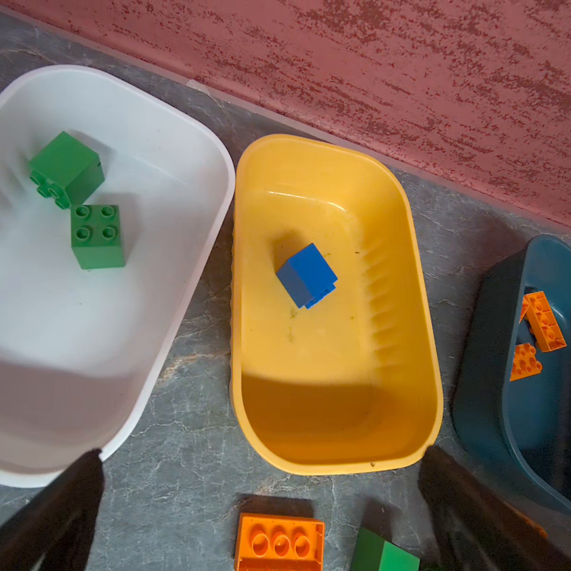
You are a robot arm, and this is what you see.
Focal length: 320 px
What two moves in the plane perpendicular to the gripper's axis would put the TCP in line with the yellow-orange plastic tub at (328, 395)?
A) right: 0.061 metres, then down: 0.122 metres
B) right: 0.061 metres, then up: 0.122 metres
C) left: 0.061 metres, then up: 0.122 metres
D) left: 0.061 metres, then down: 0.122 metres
A)
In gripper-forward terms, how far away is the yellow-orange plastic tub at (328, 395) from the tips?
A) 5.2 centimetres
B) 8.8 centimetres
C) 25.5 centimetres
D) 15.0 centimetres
D)
